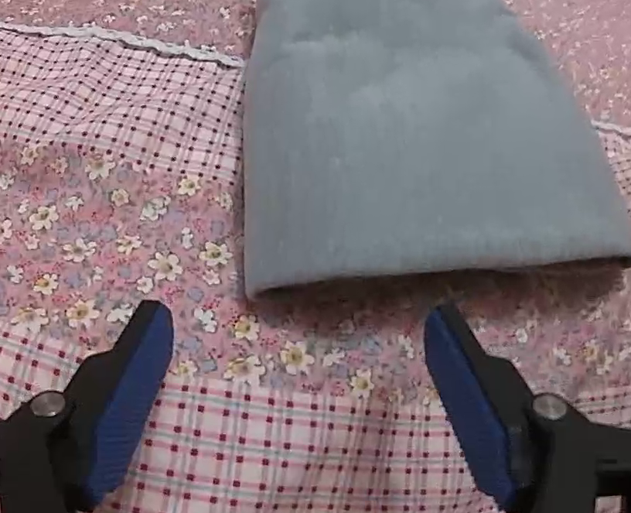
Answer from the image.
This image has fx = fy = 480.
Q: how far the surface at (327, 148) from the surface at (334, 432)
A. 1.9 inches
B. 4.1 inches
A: B. 4.1 inches
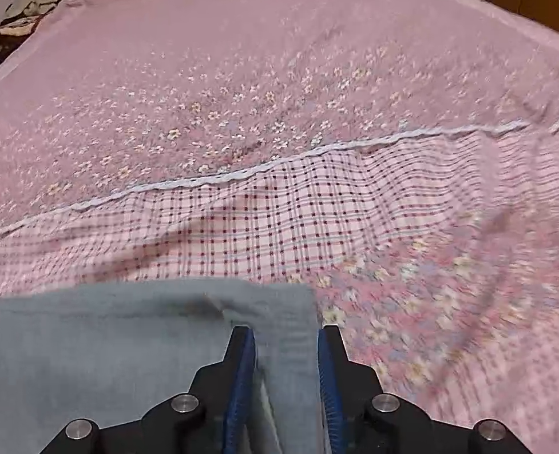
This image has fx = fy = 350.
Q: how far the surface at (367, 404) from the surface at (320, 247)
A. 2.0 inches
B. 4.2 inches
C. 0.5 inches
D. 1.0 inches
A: B. 4.2 inches
